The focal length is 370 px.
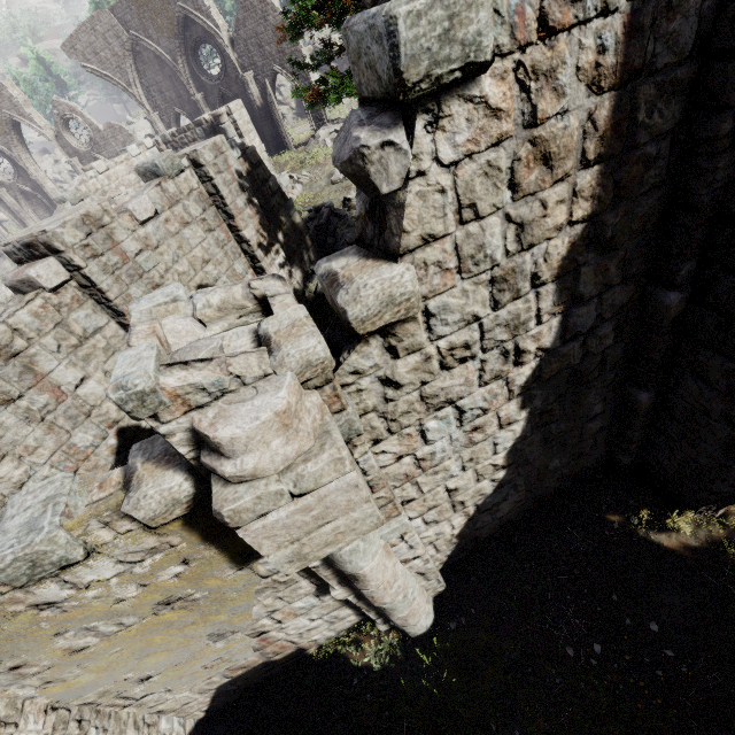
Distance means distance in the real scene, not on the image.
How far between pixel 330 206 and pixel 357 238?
13114 mm

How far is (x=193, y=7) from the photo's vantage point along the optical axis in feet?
65.4

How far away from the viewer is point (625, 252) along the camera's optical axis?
377 cm

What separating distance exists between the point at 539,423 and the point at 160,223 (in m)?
8.36

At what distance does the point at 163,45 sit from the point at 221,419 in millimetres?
29410

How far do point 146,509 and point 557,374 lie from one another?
15.1ft

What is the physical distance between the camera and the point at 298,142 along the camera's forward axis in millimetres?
25656

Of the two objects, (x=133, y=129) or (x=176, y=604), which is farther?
(x=133, y=129)

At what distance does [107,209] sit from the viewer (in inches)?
255

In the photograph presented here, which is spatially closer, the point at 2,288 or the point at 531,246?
the point at 531,246

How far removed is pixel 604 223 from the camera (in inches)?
136

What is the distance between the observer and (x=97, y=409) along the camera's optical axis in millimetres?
6512

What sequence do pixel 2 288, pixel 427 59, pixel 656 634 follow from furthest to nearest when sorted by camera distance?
pixel 2 288 → pixel 656 634 → pixel 427 59

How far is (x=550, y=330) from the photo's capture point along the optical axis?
13.1 feet

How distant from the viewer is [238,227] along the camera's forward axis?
9828 mm

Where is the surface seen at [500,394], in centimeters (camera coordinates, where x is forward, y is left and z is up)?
(432, -156, -32)

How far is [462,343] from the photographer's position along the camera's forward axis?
142 inches

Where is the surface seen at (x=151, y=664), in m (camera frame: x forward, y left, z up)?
(4.88, 2.88, -3.94)

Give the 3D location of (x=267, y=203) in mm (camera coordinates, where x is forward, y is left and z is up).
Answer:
(11664, 3189, 5194)

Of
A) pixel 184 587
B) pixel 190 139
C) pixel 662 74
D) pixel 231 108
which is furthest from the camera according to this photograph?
pixel 190 139

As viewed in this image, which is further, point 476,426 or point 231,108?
point 231,108

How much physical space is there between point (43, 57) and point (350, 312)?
77399mm

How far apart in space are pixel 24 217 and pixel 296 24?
3532 cm
